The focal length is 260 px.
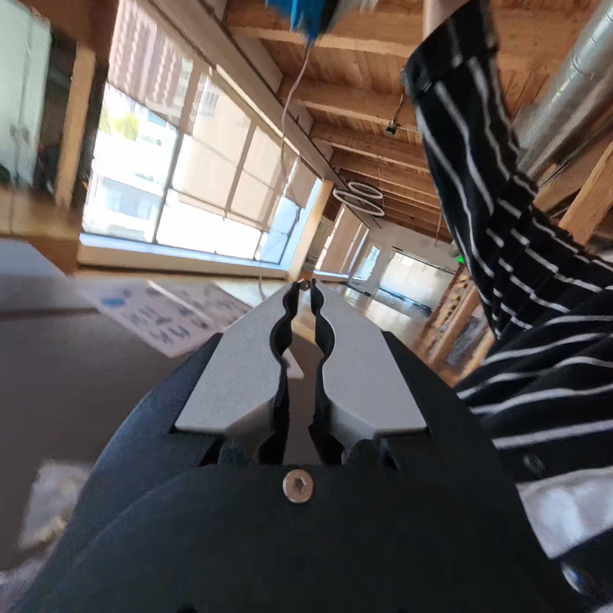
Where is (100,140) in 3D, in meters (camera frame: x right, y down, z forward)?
(-2.260, -1.821, 2.824)

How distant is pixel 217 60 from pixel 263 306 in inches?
173.21

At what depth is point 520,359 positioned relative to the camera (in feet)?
0.972

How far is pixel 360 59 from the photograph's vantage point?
10.027 feet

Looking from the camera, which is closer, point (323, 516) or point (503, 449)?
point (323, 516)

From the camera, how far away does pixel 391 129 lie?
346.9 cm

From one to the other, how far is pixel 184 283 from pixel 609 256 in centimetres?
526.1

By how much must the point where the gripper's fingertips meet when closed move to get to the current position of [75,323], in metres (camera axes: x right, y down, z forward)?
(-0.417, 0.045, 0.313)

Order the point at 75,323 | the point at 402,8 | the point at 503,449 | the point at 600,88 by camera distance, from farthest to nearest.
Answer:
the point at 402,8, the point at 600,88, the point at 75,323, the point at 503,449

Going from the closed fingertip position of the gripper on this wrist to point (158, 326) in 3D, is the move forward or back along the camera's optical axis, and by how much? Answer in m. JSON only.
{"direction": "forward", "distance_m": 0.405}

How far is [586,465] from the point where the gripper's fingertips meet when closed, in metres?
0.263

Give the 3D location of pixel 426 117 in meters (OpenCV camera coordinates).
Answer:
(0.150, -0.237, 0.323)

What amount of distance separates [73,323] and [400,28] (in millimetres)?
3278

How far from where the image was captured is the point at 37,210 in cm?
221.3

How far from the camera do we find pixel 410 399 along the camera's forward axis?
0.071 metres

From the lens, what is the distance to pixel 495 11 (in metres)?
1.963

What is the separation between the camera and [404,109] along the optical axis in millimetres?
3375

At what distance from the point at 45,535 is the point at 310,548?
0.313 metres

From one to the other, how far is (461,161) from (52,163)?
312.7 centimetres

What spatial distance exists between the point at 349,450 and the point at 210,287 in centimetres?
93.8

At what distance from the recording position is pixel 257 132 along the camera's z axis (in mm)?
4440

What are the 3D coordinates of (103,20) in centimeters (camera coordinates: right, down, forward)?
(-167.9, -236.5, 212.8)

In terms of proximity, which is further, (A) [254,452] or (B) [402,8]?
(B) [402,8]

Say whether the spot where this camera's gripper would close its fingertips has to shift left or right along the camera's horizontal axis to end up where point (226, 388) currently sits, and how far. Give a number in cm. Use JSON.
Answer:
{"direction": "left", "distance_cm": 2.3}

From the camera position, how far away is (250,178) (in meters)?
4.842

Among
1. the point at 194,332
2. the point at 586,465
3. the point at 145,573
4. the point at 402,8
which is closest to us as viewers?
the point at 145,573

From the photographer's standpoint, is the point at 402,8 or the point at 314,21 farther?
the point at 402,8
